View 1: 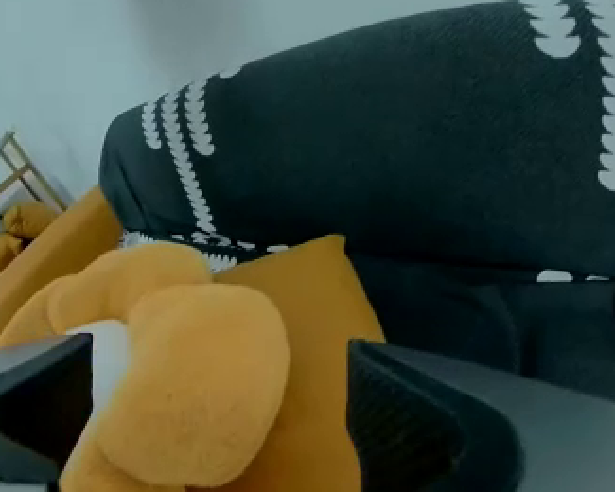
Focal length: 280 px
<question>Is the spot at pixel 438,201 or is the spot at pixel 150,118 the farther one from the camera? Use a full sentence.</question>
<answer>Between the spot at pixel 438,201 and the spot at pixel 150,118, the more distant from the lens is the spot at pixel 150,118.</answer>
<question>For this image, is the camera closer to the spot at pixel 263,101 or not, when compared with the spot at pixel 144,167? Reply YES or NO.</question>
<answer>YES.</answer>
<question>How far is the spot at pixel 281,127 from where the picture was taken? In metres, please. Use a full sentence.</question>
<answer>The z-distance from the camera to the spot at pixel 281,127 is 0.337 m.</answer>
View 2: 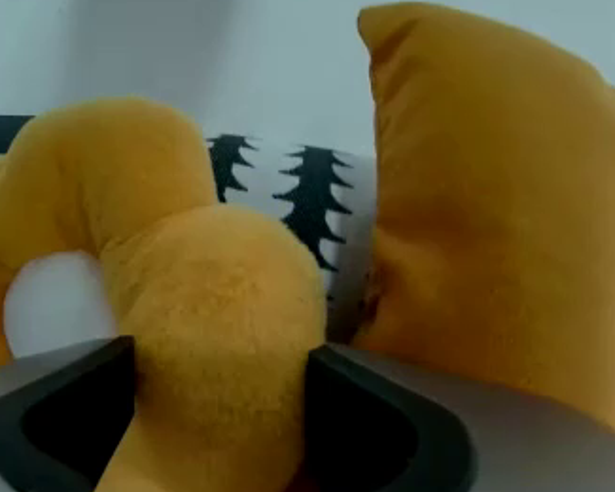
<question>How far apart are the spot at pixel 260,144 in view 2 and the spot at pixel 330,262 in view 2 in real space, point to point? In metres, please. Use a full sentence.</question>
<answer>The estimated distance from the spot at pixel 330,262 in view 2 to the spot at pixel 260,144 in view 2 is 0.089 m.</answer>
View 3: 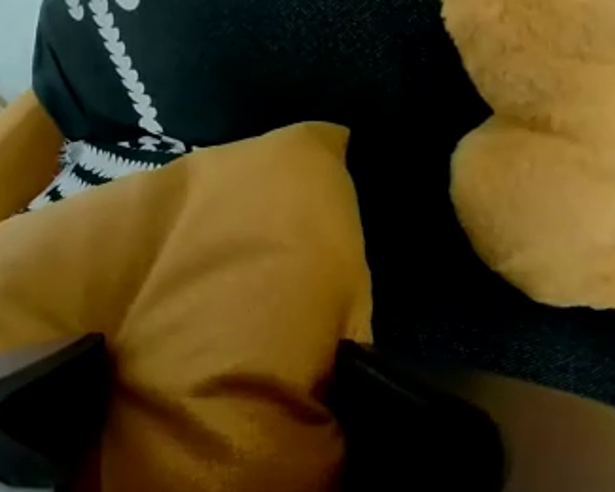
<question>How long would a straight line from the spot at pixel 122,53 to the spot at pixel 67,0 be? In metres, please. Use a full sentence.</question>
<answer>The direct distance between the spot at pixel 122,53 and the spot at pixel 67,0 works out to 0.133 m.</answer>
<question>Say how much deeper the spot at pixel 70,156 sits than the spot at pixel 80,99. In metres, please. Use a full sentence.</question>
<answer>The spot at pixel 70,156 sits deeper in the scene than the spot at pixel 80,99, by 0.061 m.</answer>
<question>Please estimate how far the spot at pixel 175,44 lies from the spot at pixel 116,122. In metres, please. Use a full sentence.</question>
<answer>The Euclidean distance from the spot at pixel 175,44 to the spot at pixel 116,122 measures 0.201 m.</answer>
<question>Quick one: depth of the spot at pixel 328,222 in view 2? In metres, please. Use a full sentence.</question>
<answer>The spot at pixel 328,222 in view 2 has a depth from the camera of 0.163 m.</answer>
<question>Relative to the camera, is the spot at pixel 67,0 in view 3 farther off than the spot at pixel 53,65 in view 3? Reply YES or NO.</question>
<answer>NO.</answer>
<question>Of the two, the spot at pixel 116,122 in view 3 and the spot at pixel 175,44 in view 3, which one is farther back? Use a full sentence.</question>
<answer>Between the spot at pixel 175,44 in view 3 and the spot at pixel 116,122 in view 3, the one that lies farther from the camera is the spot at pixel 116,122 in view 3.</answer>
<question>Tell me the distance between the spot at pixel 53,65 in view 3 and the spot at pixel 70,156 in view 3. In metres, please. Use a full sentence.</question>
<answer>The direct distance between the spot at pixel 53,65 in view 3 and the spot at pixel 70,156 in view 3 works out to 0.166 m.</answer>
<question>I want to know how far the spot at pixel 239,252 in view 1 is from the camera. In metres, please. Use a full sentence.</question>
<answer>In camera coordinates, the spot at pixel 239,252 in view 1 has a depth of 0.494 m.</answer>
